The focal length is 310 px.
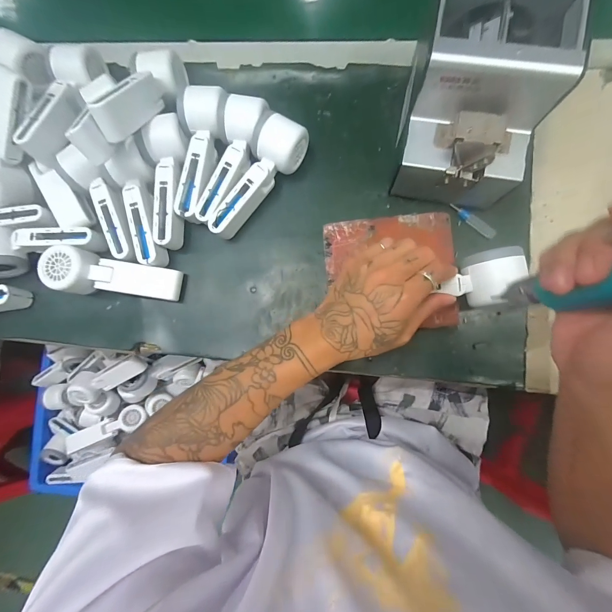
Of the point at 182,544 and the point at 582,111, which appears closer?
the point at 182,544

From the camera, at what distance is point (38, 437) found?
2.498 feet

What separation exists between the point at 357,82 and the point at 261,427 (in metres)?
0.536

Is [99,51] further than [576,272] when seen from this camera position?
Yes

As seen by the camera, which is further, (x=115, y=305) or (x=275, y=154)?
(x=115, y=305)

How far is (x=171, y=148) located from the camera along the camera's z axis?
1.301ft

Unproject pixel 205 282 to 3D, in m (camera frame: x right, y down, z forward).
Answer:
(-0.135, -0.032, 0.421)

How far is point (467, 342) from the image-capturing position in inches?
14.86

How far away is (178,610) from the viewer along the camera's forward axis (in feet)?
0.660

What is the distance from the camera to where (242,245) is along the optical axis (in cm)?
42.4

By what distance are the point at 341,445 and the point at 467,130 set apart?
1.271 feet

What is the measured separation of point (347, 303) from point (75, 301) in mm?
377

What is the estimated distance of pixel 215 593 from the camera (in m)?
0.222

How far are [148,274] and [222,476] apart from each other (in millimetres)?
257

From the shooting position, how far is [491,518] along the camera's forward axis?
11.65 inches

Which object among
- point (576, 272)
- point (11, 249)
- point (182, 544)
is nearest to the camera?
point (576, 272)

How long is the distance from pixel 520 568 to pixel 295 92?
0.556m

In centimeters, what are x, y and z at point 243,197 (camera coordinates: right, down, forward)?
(-7.6, -13.2, 38.1)

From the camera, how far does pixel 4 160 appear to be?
39.4 cm

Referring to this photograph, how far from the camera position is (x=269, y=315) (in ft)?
1.330

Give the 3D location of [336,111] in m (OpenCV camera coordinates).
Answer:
(0.041, -0.262, 0.422)

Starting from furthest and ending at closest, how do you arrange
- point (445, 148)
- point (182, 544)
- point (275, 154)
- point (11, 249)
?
1. point (11, 249)
2. point (275, 154)
3. point (445, 148)
4. point (182, 544)

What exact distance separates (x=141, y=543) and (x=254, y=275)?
289 mm
